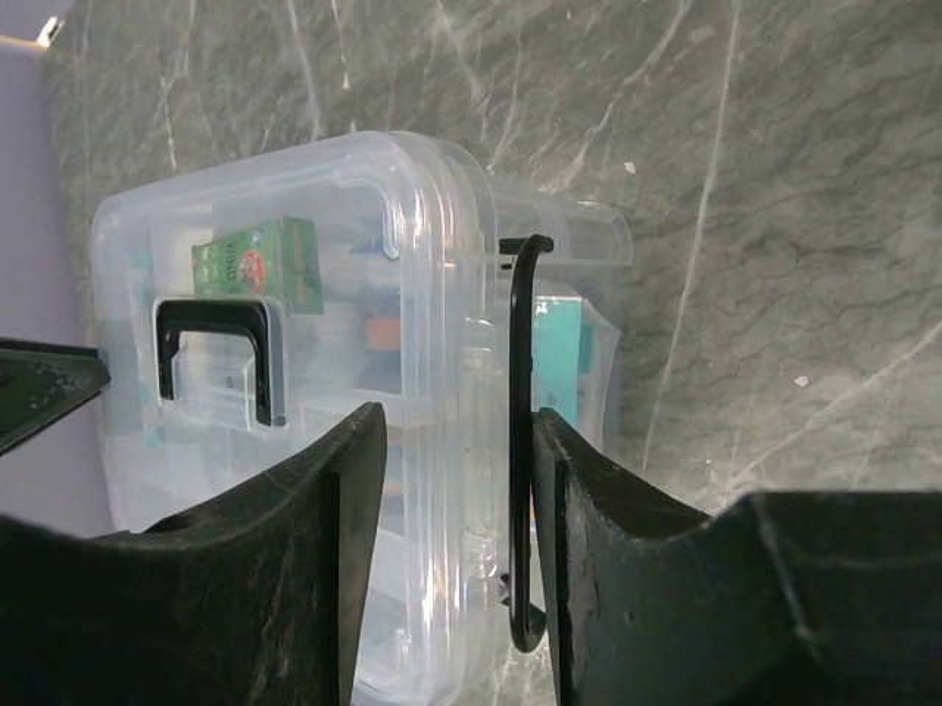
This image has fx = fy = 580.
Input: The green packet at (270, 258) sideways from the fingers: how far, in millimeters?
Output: left 65mm
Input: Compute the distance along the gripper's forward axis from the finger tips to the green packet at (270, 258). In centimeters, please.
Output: about 5.8cm
